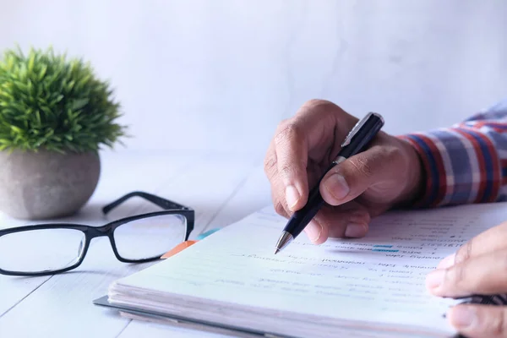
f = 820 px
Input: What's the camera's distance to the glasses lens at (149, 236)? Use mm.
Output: 638 mm
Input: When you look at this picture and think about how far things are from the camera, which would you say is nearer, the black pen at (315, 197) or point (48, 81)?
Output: the black pen at (315, 197)
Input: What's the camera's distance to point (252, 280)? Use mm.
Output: 490 mm
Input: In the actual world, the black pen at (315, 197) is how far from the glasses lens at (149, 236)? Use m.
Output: 0.148 m
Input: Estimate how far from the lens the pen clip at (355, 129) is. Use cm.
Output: 61.1 cm
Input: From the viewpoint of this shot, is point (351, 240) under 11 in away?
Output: no
